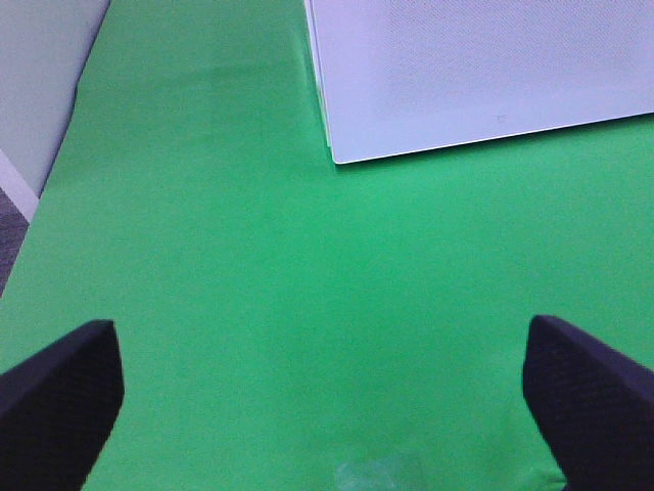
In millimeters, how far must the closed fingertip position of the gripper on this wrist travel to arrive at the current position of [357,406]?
271

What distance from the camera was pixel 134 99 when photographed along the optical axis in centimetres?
69.9

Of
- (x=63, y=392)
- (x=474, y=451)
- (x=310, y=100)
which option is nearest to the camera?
(x=63, y=392)

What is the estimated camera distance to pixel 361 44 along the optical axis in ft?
1.430

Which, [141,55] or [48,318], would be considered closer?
[48,318]

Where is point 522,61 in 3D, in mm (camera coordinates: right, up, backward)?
(183, 149, -472)

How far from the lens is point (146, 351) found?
1.405ft

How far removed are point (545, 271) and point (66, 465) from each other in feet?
1.324

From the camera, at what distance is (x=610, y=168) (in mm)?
494

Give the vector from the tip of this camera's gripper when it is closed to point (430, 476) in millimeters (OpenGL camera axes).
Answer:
(69, -134, -213)

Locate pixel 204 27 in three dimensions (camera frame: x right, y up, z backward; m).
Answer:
(-0.193, 0.315, -0.815)

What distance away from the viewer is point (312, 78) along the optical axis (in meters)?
0.674

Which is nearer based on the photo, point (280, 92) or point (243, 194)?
point (243, 194)

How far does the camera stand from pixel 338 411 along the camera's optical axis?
0.371m

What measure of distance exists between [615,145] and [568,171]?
2.42 inches

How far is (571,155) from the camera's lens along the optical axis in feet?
1.679

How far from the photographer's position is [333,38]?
1.391 feet

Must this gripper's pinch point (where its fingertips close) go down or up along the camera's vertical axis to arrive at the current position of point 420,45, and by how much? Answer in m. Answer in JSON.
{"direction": "up", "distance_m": 0.188}

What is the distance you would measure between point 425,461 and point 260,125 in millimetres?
423

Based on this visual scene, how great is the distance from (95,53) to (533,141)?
0.667m

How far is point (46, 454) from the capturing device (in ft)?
0.298

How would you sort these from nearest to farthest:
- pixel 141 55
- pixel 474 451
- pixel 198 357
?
pixel 474 451 < pixel 198 357 < pixel 141 55

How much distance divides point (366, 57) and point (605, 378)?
396mm

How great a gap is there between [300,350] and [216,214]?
0.619 ft

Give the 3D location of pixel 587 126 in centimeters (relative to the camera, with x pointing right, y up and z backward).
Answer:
(27.6, 10.2, -53.7)

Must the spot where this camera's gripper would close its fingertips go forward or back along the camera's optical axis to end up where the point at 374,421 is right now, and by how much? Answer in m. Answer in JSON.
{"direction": "forward", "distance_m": 0.241}

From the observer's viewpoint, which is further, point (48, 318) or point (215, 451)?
point (48, 318)
